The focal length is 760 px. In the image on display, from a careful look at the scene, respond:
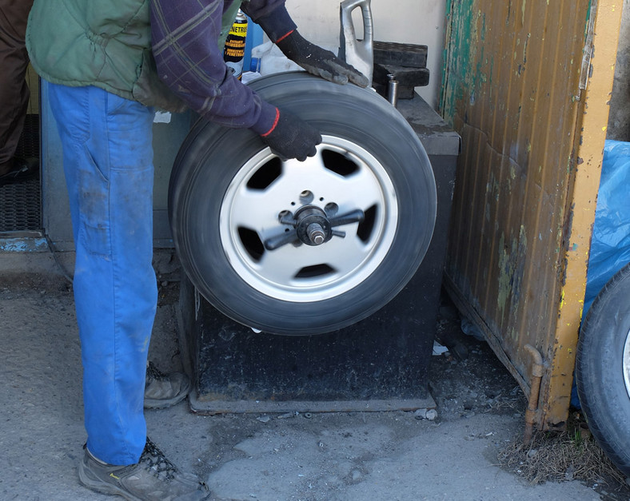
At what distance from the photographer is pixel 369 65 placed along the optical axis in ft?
8.96

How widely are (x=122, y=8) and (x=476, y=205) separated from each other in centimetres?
167

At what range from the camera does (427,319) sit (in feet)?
9.05

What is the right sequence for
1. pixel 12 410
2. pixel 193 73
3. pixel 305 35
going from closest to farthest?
pixel 193 73, pixel 12 410, pixel 305 35

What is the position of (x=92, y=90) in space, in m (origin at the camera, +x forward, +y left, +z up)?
(1.93, 0.57, 0.41)

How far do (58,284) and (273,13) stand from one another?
1803 millimetres

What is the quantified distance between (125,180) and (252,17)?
77 centimetres

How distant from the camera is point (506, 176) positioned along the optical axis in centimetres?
270

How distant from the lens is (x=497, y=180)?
2.78 m

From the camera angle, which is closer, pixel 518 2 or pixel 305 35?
pixel 518 2

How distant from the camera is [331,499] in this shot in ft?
7.69

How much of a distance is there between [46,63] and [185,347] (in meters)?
1.46

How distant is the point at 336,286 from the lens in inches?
94.1

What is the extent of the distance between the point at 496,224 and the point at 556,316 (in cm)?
55

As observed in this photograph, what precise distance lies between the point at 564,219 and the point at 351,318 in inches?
28.5

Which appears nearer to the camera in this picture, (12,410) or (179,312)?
(12,410)

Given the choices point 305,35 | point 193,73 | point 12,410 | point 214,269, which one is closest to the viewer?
point 193,73

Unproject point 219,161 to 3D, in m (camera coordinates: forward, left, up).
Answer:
(2.18, 0.27, 0.25)

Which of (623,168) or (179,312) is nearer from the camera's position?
(623,168)

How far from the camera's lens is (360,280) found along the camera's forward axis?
2389mm

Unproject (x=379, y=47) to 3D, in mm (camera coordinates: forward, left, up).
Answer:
(2998, -254, 803)

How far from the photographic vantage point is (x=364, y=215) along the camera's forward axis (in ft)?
8.11

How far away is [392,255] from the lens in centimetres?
237
